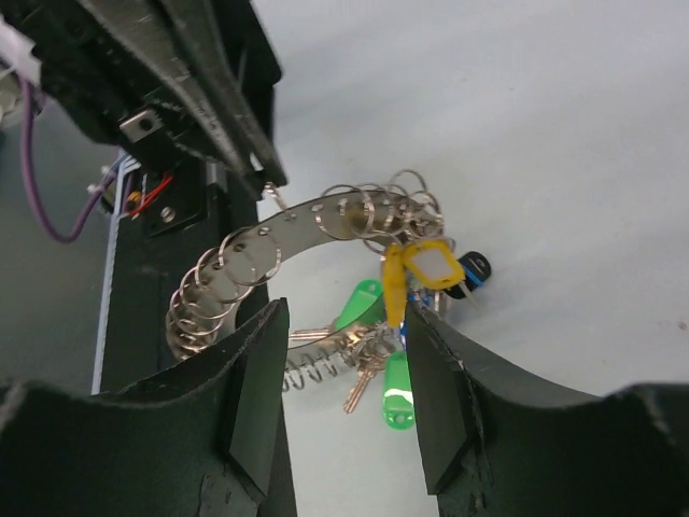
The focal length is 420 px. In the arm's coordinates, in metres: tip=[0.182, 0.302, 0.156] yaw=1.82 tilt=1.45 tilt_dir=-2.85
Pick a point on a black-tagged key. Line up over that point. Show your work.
Black-tagged key: pixel (477, 266)
Spot straight below the gripper: (418, 401)
Offset right in the picture ≈ 0.050 m
Offset up in the picture ≈ 0.079 m
Picture right, in the arm's axes = (cos(yaw), sin(yaw)) = (cos(1.82), sin(1.82)) = (-0.247, 0.969)
Picture up, in the arm's axes = (-sin(yaw), cos(yaw)) = (-0.969, -0.247)
Move = offset right · picture right + offset up · picture up = 0.050 · (-0.247, 0.969) + 0.079 · (-0.969, -0.247) = (-0.089, 0.029) m
New position = tip + move = (0.182, 0.302) + (-0.089, 0.029) = (0.093, 0.331) m
Distance to move = √((-0.089)² + 0.029²) = 0.094 m
Lined up already (within 0.02 m)? 0.094 ≥ 0.02, so no
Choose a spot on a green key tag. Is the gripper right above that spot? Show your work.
Green key tag: pixel (398, 401)
Spot straight below the gripper: (418, 401)
Offset right in the picture ≈ -0.009 m
Offset up in the picture ≈ -0.001 m
Picture right, in the arm's axes = (cos(yaw), sin(yaw)) = (cos(1.82), sin(1.82)) = (-0.247, 0.969)
Picture up, in the arm's axes = (-sin(yaw), cos(yaw)) = (-0.969, -0.247)
Move = offset right · picture right + offset up · picture up = -0.009 · (-0.247, 0.969) + (-0.001) · (-0.969, -0.247) = (0.003, -0.008) m
New position = tip + move = (0.182, 0.302) + (0.003, -0.008) = (0.185, 0.294) m
Distance to move = √(0.003² + (-0.008)²) = 0.009 m
Lined up (within 0.02 m)? 0.009 < 0.02, so yes
